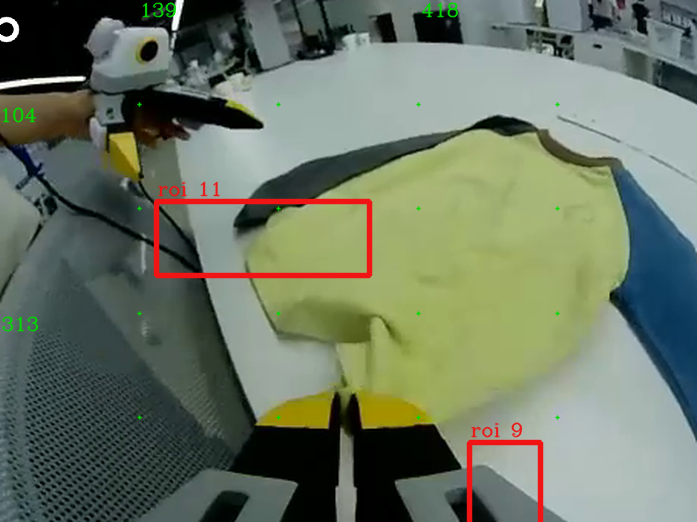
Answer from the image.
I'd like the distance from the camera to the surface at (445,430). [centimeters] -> 16.2 cm.
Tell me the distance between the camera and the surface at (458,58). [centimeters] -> 83.6 cm.
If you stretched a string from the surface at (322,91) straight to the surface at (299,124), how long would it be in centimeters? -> 27.4 cm.
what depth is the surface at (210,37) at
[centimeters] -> 513.8 cm.
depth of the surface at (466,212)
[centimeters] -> 29.1 cm.
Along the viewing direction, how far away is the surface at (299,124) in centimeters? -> 61.8 cm.
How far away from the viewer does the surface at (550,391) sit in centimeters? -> 15.8 cm.
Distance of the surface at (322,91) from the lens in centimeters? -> 81.2 cm.
